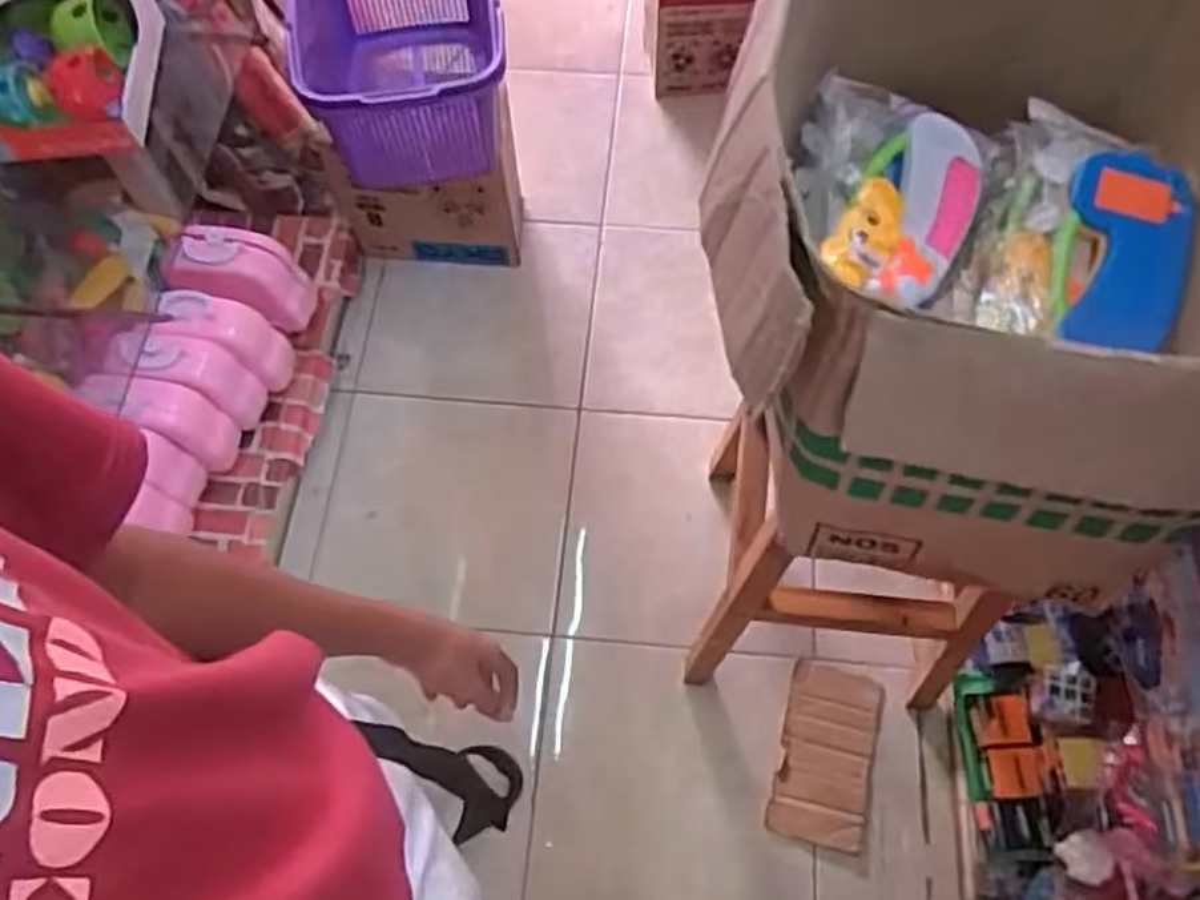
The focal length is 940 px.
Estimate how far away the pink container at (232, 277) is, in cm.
147.3
